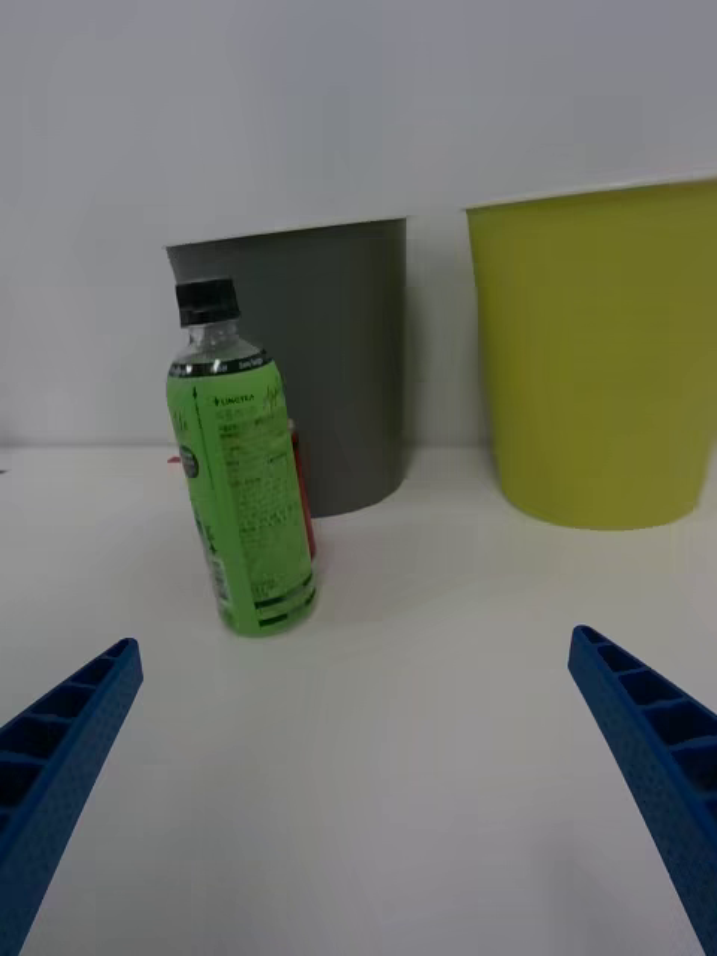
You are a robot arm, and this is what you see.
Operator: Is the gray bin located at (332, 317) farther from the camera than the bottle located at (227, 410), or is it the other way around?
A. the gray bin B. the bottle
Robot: A
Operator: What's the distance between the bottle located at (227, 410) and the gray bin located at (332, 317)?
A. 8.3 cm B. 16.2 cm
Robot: B
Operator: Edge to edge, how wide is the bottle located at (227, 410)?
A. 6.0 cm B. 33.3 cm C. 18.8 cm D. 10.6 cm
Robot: A
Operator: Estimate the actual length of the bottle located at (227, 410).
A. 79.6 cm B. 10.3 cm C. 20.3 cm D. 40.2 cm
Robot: C
